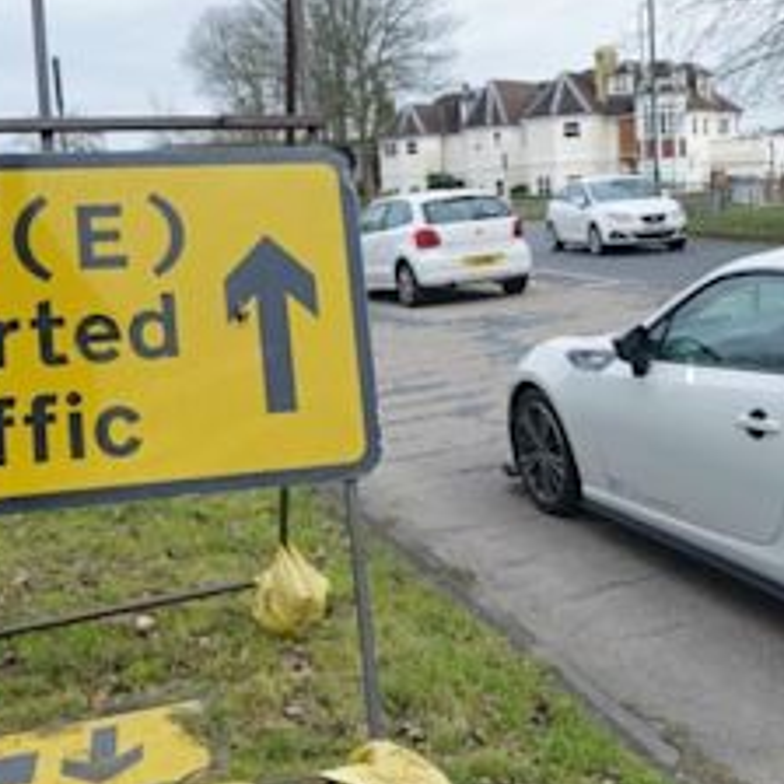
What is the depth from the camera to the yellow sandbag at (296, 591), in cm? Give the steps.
Edges: (291, 545), (291, 636)
Real size across the line of sight ≈ 31.9 cm
Size in pixels = 636 - 545 = 91 px
Focal length ≈ 1130 px
Distance from the camera = focal length · real size / size in pixels = 1130 · 31.9 / 91 = 396.1 cm
